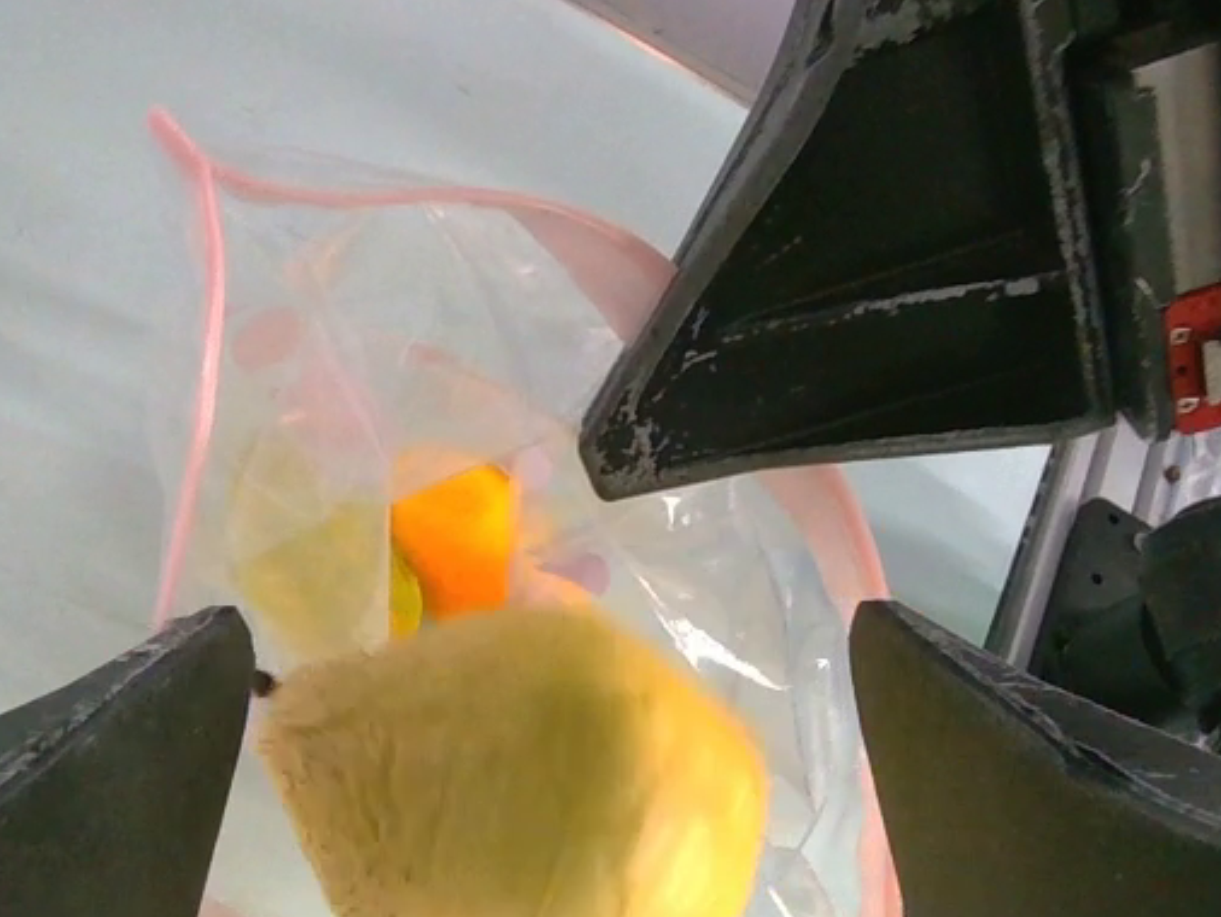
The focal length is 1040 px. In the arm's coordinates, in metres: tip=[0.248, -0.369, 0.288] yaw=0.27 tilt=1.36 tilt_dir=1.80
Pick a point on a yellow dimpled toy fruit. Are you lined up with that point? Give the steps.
Yellow dimpled toy fruit: at (520, 773)
Spot straight below the gripper: (395, 886)
Offset right in the image ≈ -0.002 m
Offset up in the image ≈ -0.017 m (measured in the arm's xy plane; from this camera angle, the point appears above the landing spot)
Image right, in the arm's axes = (cos(yaw), sin(yaw)) = (cos(0.27), sin(0.27)) = (0.964, 0.267)
Image up, in the arm's axes = (-sin(yaw), cos(yaw)) = (-0.267, 0.964)
Move = offset right · image right + offset up · image up = -0.002 · (0.964, 0.267) + (-0.017) · (-0.267, 0.964) = (0.003, -0.017) m
New position = tip + move = (0.248, -0.369) + (0.003, -0.017) = (0.251, -0.386) m
Distance to move = √(0.003² + (-0.017)²) = 0.017 m
Lined up (within 0.02 m)? 0.017 < 0.02, so yes
